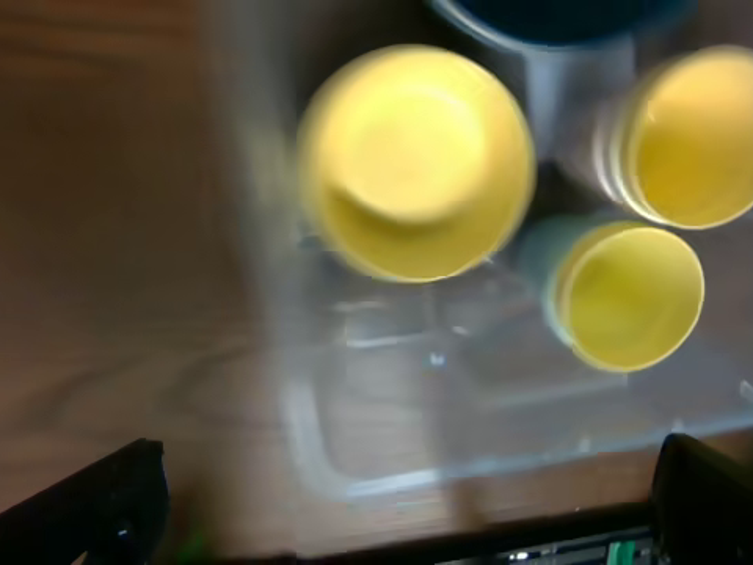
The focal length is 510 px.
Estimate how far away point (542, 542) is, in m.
0.426
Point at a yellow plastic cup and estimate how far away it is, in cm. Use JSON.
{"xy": [614, 273], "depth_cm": 29.9}
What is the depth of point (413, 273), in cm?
28.8
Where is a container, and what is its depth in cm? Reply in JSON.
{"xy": [436, 391], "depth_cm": 38.6}
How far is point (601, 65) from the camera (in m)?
0.327
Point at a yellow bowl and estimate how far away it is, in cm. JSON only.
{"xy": [416, 146], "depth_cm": 30.6}
